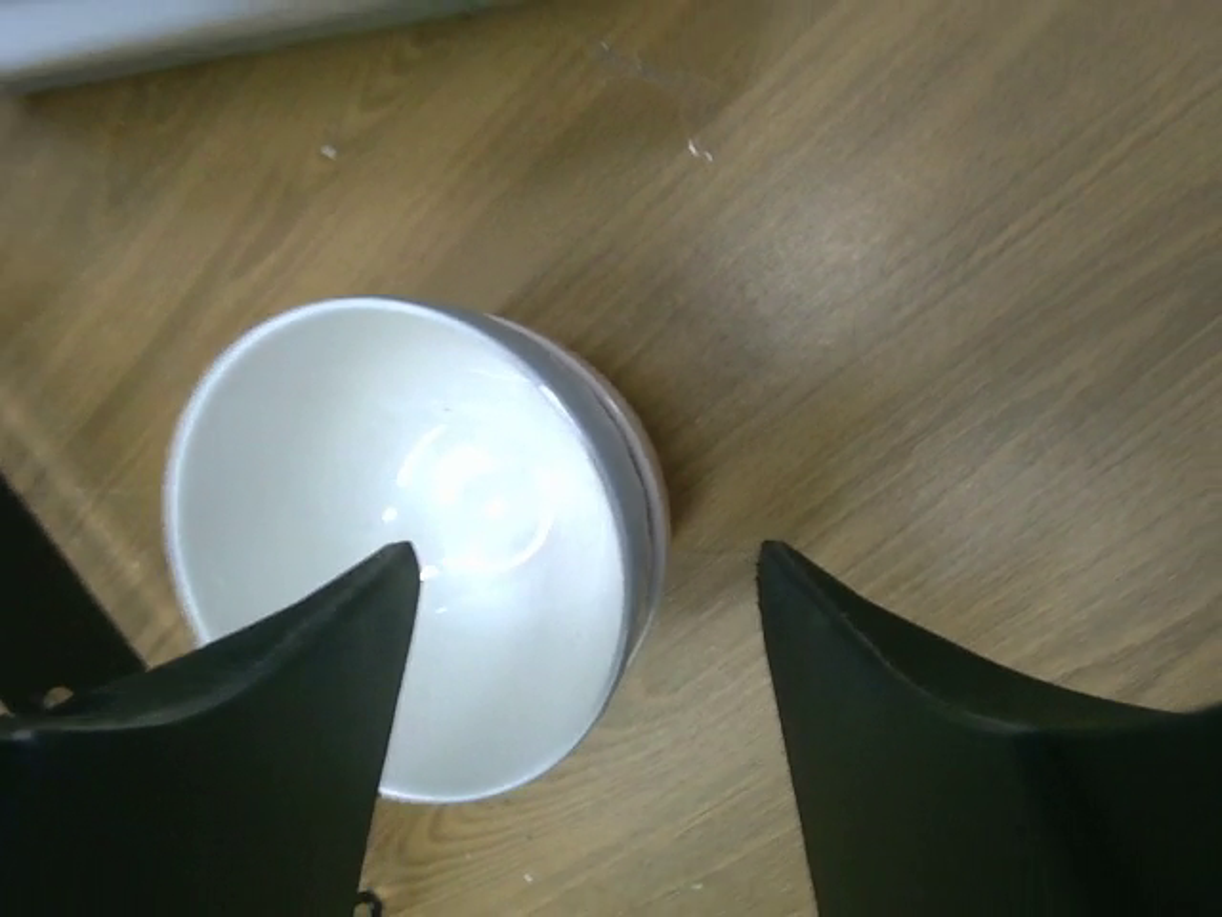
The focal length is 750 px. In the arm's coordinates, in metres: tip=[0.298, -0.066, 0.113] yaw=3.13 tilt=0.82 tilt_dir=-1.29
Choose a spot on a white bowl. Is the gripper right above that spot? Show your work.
White bowl: at (294, 444)
Where the gripper would land: (686, 493)
Error right in the picture ≈ -0.081 m
Error up in the picture ≈ 0.021 m
Picture right, in the arm's axes = (cos(yaw), sin(yaw)) = (cos(3.13), sin(3.13)) = (-1.000, 0.012)
Picture up, in the arm's axes = (-sin(yaw), cos(yaw)) = (-0.012, -1.000)
Move = error right × picture right + error up × picture up = -0.081 × (-1.000, 0.012) + 0.021 × (-0.012, -1.000) = (0.081, -0.022) m
Target = tip + move = (0.298, -0.066) + (0.081, -0.022) = (0.379, -0.088) m
Distance to move = √(0.081² + (-0.022)²) = 0.084 m
Lined up (within 0.02 m)? 0.084 ≥ 0.02, so no
